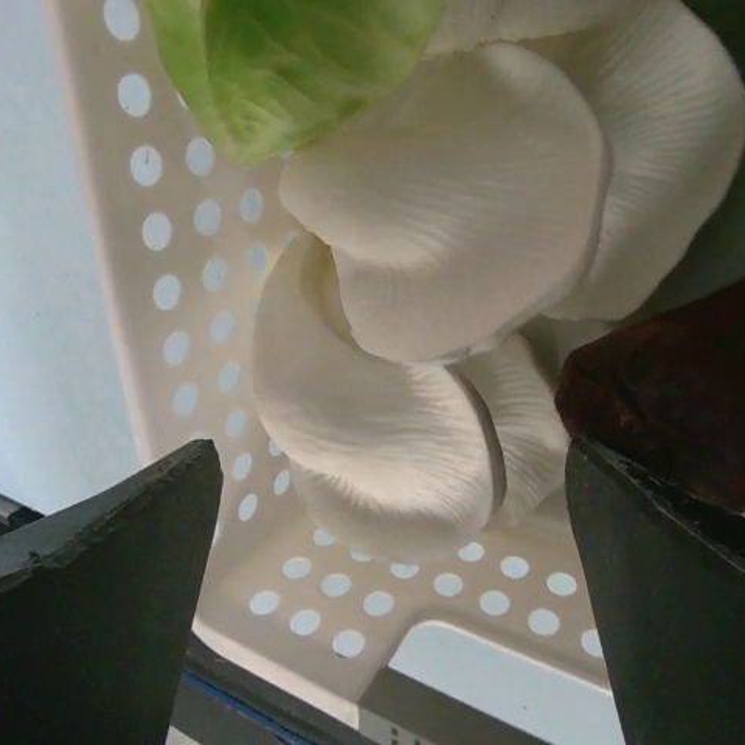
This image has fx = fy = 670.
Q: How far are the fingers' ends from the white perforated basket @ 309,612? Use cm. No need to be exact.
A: 7 centimeters in a straight line.
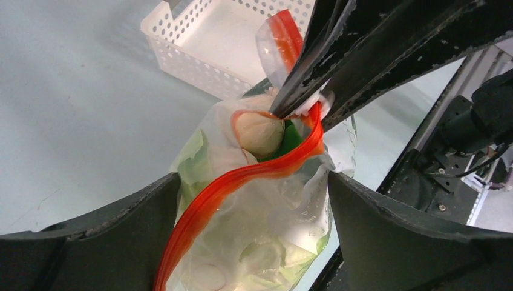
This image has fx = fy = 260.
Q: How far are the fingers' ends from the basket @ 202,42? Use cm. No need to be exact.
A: 37 centimeters in a straight line.
